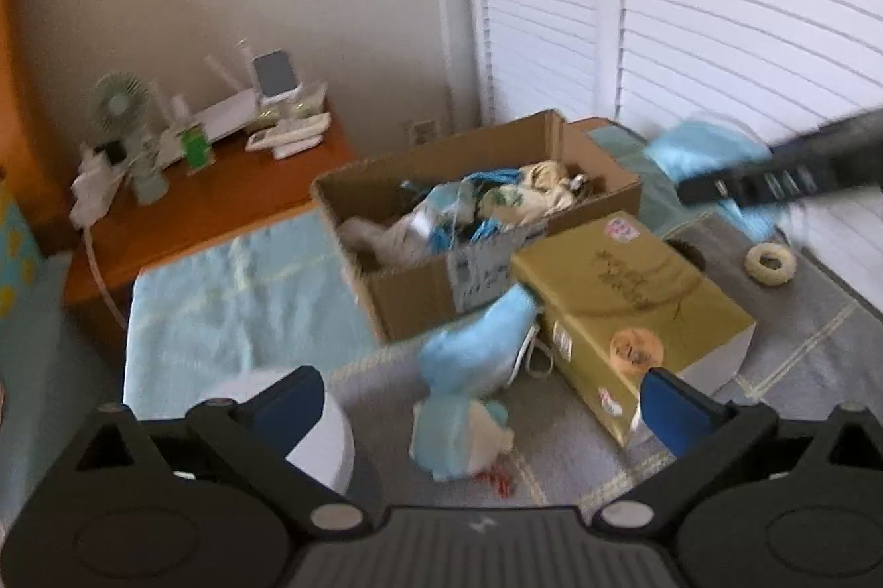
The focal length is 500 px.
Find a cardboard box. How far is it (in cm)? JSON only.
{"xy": [625, 307], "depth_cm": 27.0}
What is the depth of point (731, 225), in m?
0.40
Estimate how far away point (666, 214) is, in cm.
42.3
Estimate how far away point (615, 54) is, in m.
0.55
